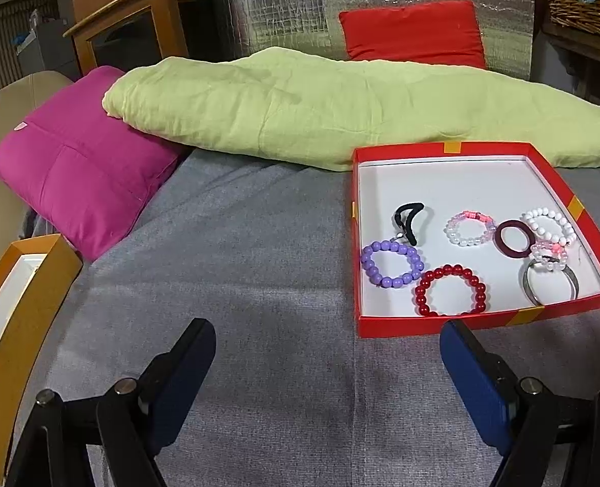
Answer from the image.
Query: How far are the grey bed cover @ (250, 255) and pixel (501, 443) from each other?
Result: 29.6 centimetres
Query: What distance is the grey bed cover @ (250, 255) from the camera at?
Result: 33.0 centimetres
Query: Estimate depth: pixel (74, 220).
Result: 37.1 centimetres
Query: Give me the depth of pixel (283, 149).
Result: 41.2 centimetres
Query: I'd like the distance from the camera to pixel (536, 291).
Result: 21.8 centimetres
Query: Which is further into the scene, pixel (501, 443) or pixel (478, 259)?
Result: pixel (478, 259)
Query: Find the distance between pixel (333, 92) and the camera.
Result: 41.8 centimetres
